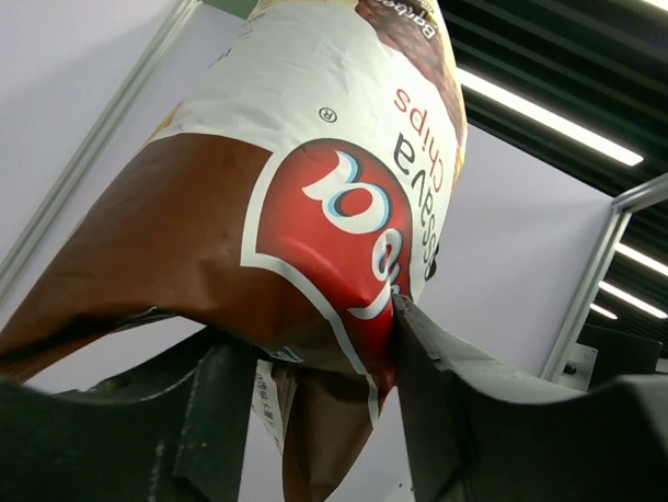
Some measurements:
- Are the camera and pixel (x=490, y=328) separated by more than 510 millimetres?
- yes
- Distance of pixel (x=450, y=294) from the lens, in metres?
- 0.845 metres
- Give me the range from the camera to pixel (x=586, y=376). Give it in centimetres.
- 88.5 centimetres
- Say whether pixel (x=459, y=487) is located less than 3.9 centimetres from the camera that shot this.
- no
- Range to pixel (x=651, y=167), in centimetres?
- 260.7 centimetres
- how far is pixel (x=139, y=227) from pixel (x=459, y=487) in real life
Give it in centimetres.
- 8.6 centimetres
